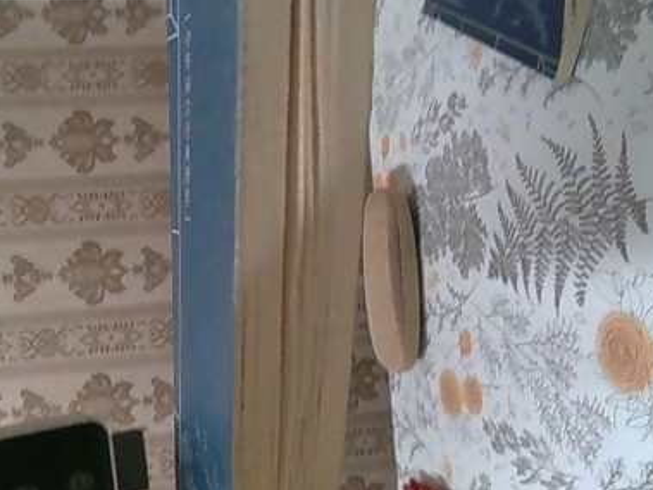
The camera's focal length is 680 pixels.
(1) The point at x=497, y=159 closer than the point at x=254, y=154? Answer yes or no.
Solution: no
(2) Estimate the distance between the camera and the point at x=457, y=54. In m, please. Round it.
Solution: Looks like 0.49 m.
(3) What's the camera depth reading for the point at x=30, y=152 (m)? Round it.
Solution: Roughly 0.69 m.
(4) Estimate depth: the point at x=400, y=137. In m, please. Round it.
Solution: 0.61 m, roughly.
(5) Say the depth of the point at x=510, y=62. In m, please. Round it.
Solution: Its depth is about 0.43 m.
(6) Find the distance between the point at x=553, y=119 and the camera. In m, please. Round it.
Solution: Maybe 0.39 m.
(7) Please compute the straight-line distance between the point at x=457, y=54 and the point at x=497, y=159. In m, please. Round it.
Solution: Around 0.09 m, point to point.
